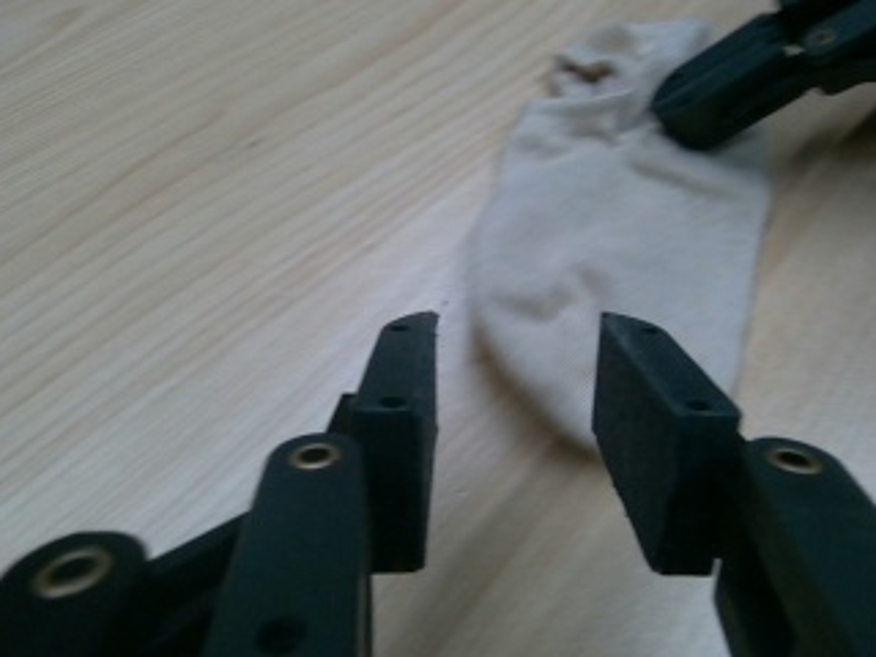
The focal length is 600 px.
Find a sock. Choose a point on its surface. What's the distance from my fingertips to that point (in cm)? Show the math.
Where the fingertips would meet: at (510, 368), depth ≈ 11.4 cm
Sock: at (620, 234), depth ≈ 17.5 cm
Ahead = object depth - fingertip depth = 17.5 - 11.4 = 6.1 cm
Right of the fingertips ≈ 3.7 cm
Down from the fingertips ≈ -3.5 cm
Total distance = √(ahead² + right² + down²) = √(6.1² + 3.7² + (-3.5)²) = 7.9 cm
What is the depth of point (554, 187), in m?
0.18
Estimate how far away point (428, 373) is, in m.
0.09
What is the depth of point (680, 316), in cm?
16.0
